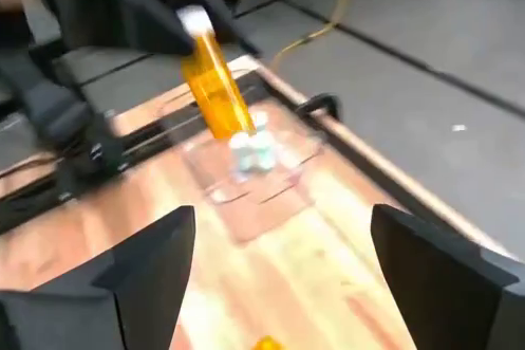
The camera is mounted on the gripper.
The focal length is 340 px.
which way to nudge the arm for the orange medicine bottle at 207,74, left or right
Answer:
left
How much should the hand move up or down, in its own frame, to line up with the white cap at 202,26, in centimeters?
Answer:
up: 5.8
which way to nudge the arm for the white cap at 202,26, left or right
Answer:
left
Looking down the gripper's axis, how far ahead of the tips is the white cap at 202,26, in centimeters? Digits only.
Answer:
10.1
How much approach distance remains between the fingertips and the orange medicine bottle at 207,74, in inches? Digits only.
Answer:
3.9
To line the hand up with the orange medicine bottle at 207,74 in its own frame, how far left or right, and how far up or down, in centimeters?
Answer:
left: 3.7, up: 3.3
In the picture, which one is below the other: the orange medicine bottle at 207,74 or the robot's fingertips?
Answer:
the robot's fingertips
